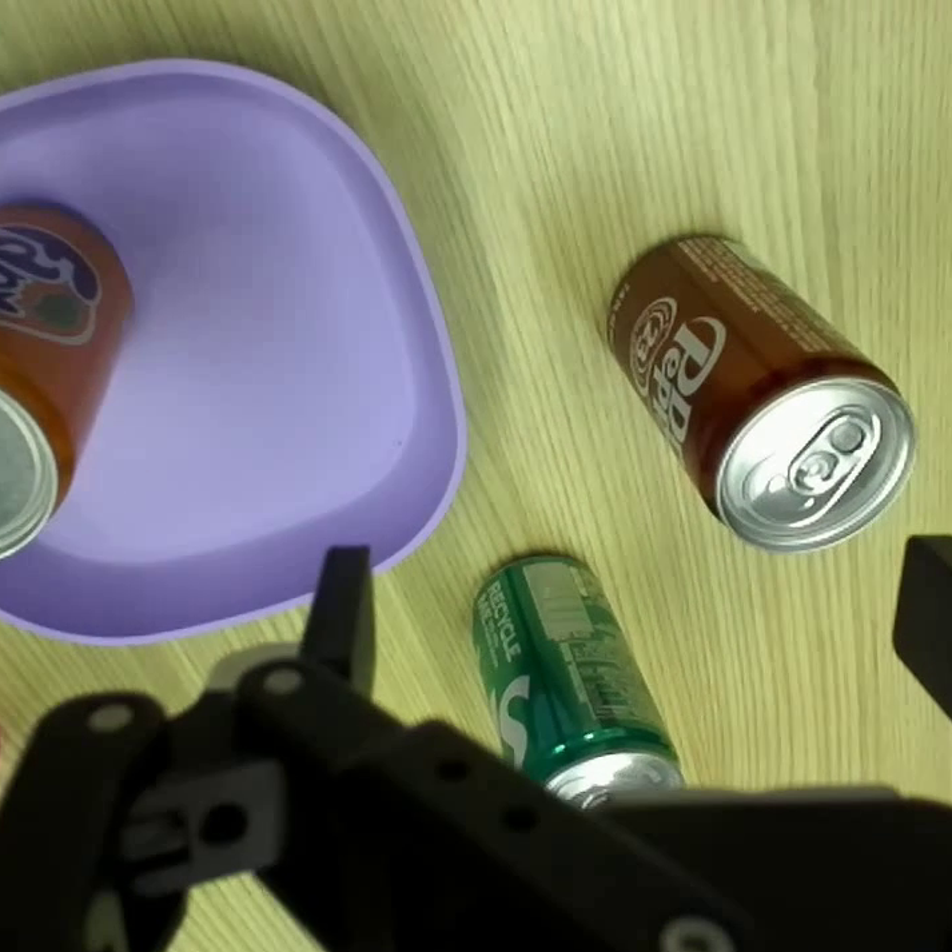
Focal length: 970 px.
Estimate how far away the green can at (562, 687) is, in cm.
33.8
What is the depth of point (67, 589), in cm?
35.1
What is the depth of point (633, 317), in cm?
30.9
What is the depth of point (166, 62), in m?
0.252
